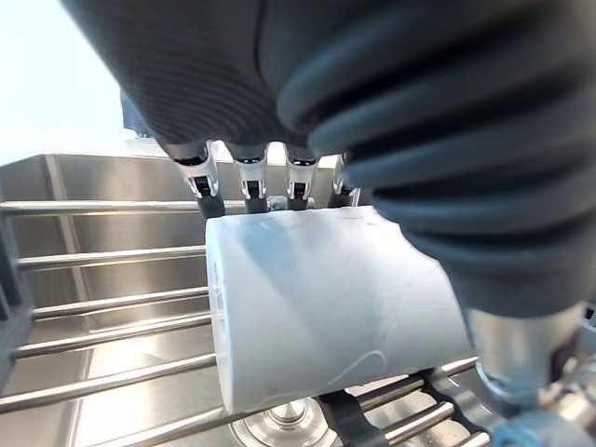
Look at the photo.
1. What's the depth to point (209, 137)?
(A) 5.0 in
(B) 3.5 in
(B) 3.5 in
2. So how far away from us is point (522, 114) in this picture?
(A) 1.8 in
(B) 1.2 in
(A) 1.8 in
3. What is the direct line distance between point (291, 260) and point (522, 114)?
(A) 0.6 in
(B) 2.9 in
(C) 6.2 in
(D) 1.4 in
(B) 2.9 in
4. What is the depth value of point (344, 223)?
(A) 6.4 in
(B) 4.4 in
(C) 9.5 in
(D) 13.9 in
(B) 4.4 in
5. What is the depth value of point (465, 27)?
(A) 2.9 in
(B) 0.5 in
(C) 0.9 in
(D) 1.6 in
(D) 1.6 in
